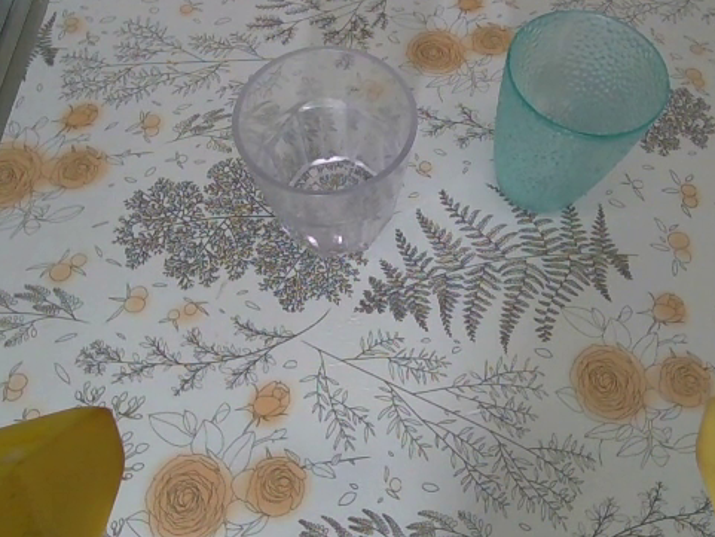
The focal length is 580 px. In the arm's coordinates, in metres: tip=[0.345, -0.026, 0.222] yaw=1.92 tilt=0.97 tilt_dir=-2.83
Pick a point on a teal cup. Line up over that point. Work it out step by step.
Teal cup: pixel (571, 107)
Spot straight below the gripper: (386, 507)
Error right in the picture ≈ 0.106 m
Error up in the picture ≈ 0.205 m
Picture right, in the arm's axes = (cos(yaw), sin(yaw)) = (cos(1.92), sin(1.92)) = (-0.342, 0.940)
Picture up, in the arm's axes = (-sin(yaw), cos(yaw)) = (-0.940, -0.342)
Move = error right · picture right + error up · picture up = 0.106 · (-0.342, 0.940) + 0.205 · (-0.940, -0.342) = (-0.229, 0.030) m
New position = tip + move = (0.345, -0.026) + (-0.229, 0.030) = (0.116, 0.004) m
Distance to move = √((-0.229)² + 0.030²) = 0.231 m
Lined up before the move (within 0.02 m)? 0.231 ≥ 0.02, so no
